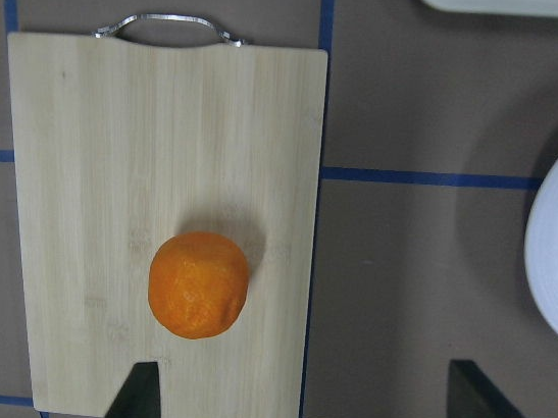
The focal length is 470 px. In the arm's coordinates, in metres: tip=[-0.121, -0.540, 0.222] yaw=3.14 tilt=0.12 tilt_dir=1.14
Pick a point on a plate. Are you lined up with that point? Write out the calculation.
Plate: pixel (556, 232)
Going straight down, the gripper lands at: (294, 215)
Error right in the image ~ 0.195 m
Error up in the image ~ -0.013 m
Image right, in the arm's axes = (cos(yaw), sin(yaw)) = (cos(3.14), sin(3.14)) = (-1.000, 0.002)
Image up, in the arm's axes = (-sin(yaw), cos(yaw)) = (-0.002, -1.000)
Move = error right * image right + error up * image up = 0.195 * (-1.000, 0.002) + (-0.013) * (-0.002, -1.000) = (-0.195, 0.013) m
Target = tip + move = (-0.121, -0.540) + (-0.195, 0.013) = (-0.316, -0.527) m
Distance to move = sqrt((-0.195)**2 + 0.013**2) = 0.195 m
Lined up (within 0.02 m)? 0.195 >= 0.02, so no
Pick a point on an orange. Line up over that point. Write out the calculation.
Orange: pixel (200, 268)
Going straight down, the gripper lands at: (294, 215)
Error right in the image ~ -0.064 m
Error up in the image ~ -0.021 m
Image right, in the arm's axes = (cos(yaw), sin(yaw)) = (cos(3.14), sin(3.14)) = (-1.000, 0.002)
Image up, in the arm's axes = (-sin(yaw), cos(yaw)) = (-0.002, -1.000)
Move = error right * image right + error up * image up = -0.064 * (-1.000, 0.002) + (-0.021) * (-0.002, -1.000) = (0.064, 0.021) m
Target = tip + move = (-0.121, -0.540) + (0.064, 0.021) = (-0.057, -0.519) m
Distance to move = sqrt(0.064**2 + 0.021**2) = 0.067 m
Lined up before moving (within 0.02 m)? 0.067 >= 0.02, so no
